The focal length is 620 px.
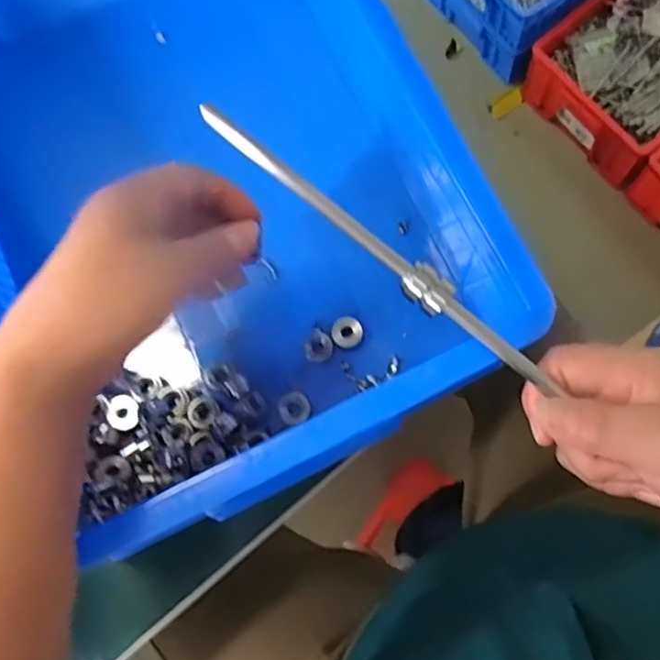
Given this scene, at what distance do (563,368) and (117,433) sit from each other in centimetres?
27.7

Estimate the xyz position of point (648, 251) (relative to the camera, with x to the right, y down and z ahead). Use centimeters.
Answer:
(66.4, -16.4, 121.9)

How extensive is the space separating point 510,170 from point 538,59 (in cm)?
22.7

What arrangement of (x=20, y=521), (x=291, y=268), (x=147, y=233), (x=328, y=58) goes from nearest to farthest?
(x=20, y=521), (x=147, y=233), (x=291, y=268), (x=328, y=58)

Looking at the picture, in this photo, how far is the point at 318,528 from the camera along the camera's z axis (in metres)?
0.958

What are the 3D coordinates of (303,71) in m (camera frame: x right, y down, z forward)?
(-0.018, -0.200, 0.489)

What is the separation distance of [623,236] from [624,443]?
3.674 ft

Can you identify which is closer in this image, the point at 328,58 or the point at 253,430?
the point at 253,430

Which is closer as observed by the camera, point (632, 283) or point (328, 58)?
point (328, 58)

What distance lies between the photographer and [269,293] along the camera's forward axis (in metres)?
0.429

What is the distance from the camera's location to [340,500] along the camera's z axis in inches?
38.81

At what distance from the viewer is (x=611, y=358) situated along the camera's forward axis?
0.276 metres

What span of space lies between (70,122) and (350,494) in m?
0.687

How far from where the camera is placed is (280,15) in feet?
1.606

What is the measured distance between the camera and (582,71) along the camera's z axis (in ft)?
3.891

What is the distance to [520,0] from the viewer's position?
3.875 feet

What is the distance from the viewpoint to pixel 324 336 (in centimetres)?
40.9

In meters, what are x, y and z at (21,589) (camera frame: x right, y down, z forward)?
(-0.121, 0.104, 0.267)

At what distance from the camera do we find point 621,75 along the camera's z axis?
1.155 meters

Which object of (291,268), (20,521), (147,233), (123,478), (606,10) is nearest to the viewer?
(20,521)

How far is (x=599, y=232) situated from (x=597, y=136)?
0.205 metres

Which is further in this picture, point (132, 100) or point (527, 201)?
point (527, 201)

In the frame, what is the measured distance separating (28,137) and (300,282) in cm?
24.9
